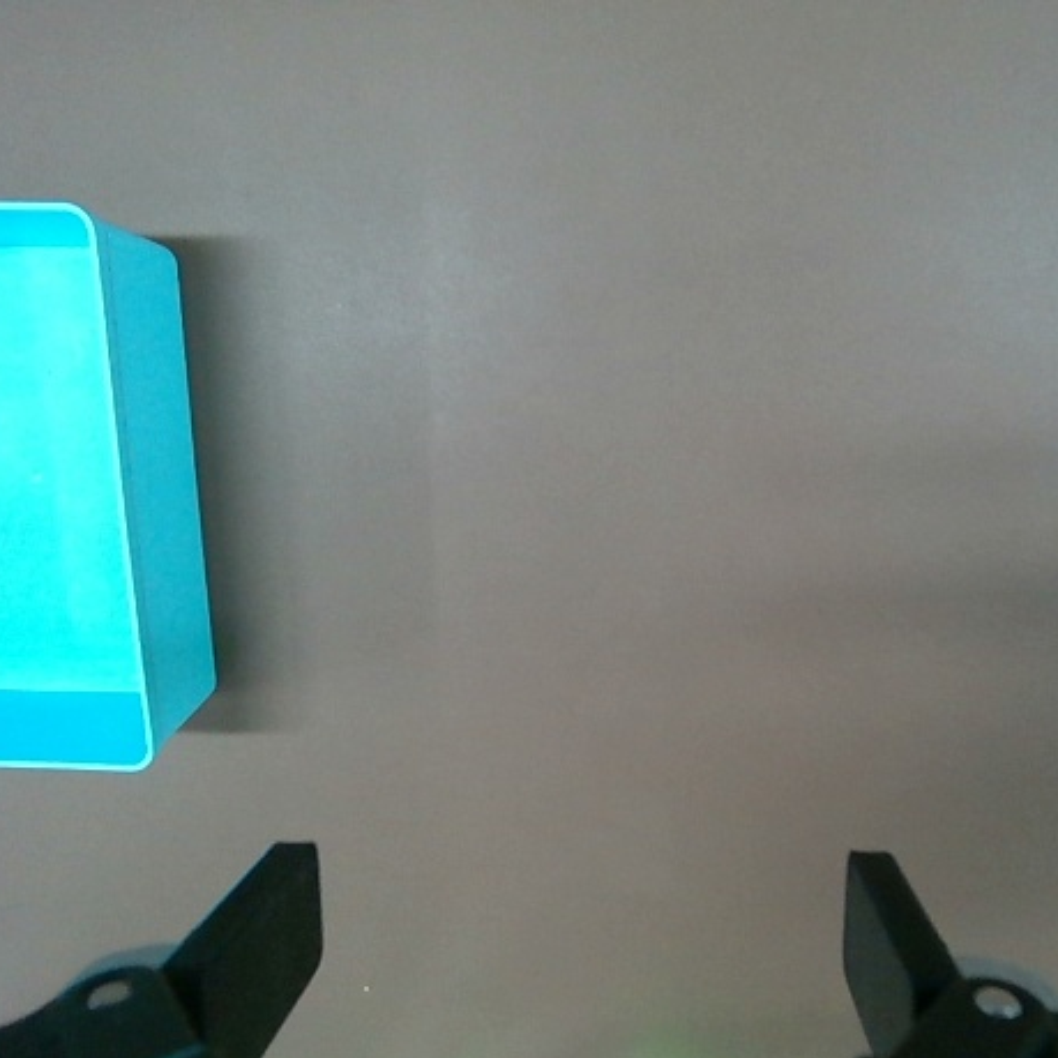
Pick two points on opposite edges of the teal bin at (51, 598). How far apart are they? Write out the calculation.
Actual size ~ 32.6 cm
Edges: (55, 203), (55, 766)
Apparent size = 766 - 203 = 563 px
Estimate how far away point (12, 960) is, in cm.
67.5
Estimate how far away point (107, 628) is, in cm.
61.8
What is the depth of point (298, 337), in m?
0.574
